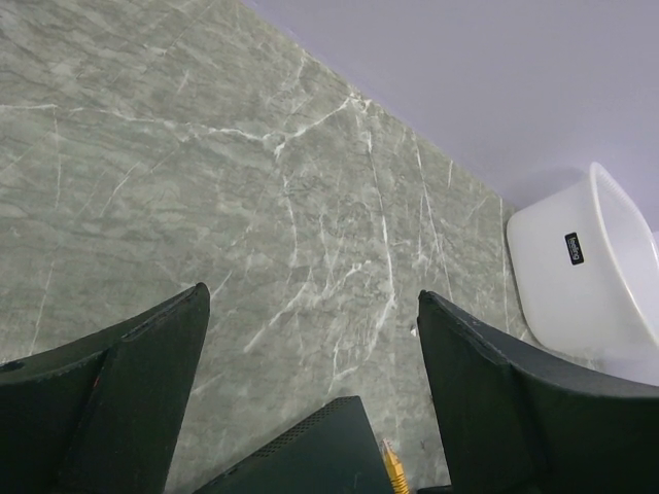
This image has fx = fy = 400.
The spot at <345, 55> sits 45.9 centimeters from the camera.
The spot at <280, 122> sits 38.0 centimeters from the camera.
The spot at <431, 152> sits 57.4 centimeters from the camera.
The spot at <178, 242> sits 27.2 centimeters from the camera.
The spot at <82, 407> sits 7.4 centimeters from the camera.
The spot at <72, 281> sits 22.2 centimeters from the camera.
